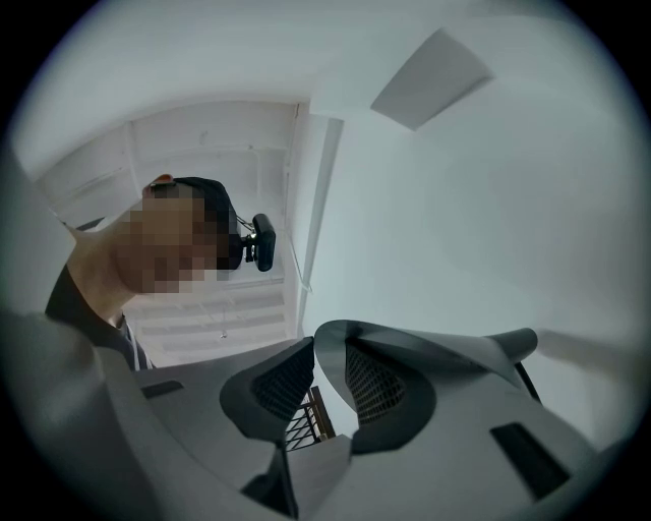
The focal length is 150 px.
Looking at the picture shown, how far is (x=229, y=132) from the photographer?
3.146ft

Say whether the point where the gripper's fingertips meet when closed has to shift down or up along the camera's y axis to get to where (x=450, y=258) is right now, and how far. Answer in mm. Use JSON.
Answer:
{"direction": "up", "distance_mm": 59}

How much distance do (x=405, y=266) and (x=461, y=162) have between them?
10.39 inches

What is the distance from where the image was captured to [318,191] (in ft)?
2.54

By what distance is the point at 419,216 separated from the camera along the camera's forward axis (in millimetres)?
317

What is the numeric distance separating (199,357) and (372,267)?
16.909ft

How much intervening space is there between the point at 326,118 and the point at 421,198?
2.010 ft

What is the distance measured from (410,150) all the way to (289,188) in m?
1.44

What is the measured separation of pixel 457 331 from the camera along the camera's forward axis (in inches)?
9.71

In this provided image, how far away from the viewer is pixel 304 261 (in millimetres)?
1135

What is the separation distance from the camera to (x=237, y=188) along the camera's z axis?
4.601ft

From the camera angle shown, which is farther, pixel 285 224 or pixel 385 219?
pixel 285 224

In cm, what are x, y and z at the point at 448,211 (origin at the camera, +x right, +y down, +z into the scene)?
(22.9, -10.0, 25.2)

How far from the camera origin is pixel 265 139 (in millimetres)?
1134

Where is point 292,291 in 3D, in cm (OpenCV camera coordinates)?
(-56.0, 42.7, 215.0)

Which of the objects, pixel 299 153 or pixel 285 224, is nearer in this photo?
pixel 299 153

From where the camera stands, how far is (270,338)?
422.0 centimetres

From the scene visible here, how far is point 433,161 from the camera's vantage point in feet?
0.83

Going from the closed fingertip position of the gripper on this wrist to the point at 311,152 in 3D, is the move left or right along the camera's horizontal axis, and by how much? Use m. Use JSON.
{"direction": "left", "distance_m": 0.107}

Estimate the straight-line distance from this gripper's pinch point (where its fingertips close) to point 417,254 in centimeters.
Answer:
31.8

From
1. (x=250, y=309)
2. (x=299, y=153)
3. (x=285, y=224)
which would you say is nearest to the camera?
(x=299, y=153)

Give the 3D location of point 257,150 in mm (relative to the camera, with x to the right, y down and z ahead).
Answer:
(-712, -1083, 1213)

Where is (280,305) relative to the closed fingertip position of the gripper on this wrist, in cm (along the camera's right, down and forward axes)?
(-121.2, 99.4, 338.1)

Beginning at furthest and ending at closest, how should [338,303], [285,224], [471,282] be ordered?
[285,224] > [338,303] > [471,282]

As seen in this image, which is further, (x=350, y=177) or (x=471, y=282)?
(x=350, y=177)

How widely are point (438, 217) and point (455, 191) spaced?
61 mm

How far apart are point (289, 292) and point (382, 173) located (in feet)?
7.70
